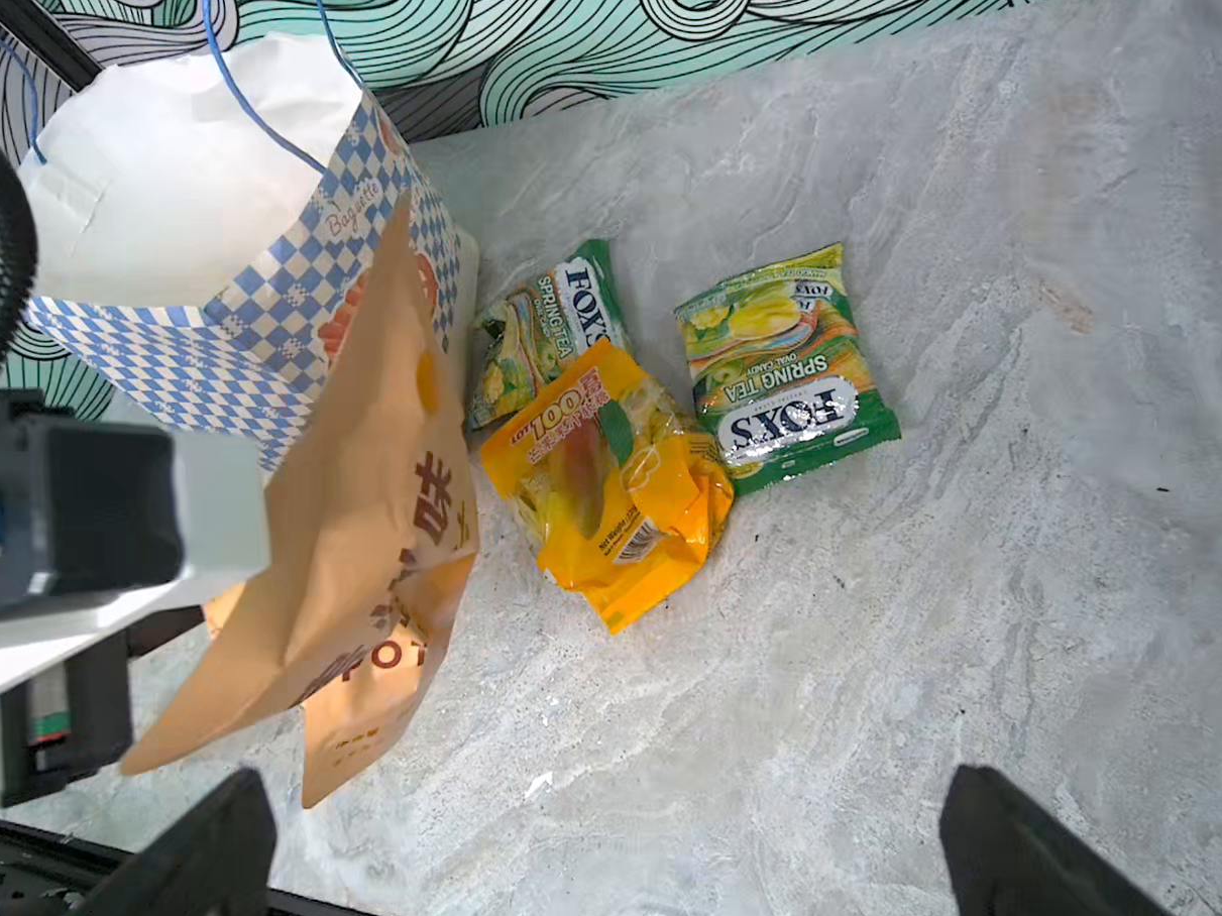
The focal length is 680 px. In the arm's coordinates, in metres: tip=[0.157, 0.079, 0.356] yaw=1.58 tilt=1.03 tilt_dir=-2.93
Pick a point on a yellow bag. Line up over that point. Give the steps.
Yellow bag: pixel (615, 483)
Where the gripper would land: (800, 832)
Offset right in the image ≈ -0.087 m
Offset up in the image ≈ 0.190 m
Image right, in the arm's axes = (cos(yaw), sin(yaw)) = (cos(1.58), sin(1.58)) = (-0.009, 1.000)
Image up, in the arm's axes = (-sin(yaw), cos(yaw)) = (-1.000, -0.009)
Move = offset right * image right + offset up * image up = -0.087 * (-0.009, 1.000) + 0.190 * (-1.000, -0.009) = (-0.189, -0.089) m
Goal = tip + move = (0.157, 0.079) + (-0.189, -0.089) = (-0.032, -0.010) m
Distance to move = sqrt((-0.189)^2 + (-0.089)^2) = 0.209 m
Lined up already (within 0.02 m)? 0.209 >= 0.02, so no
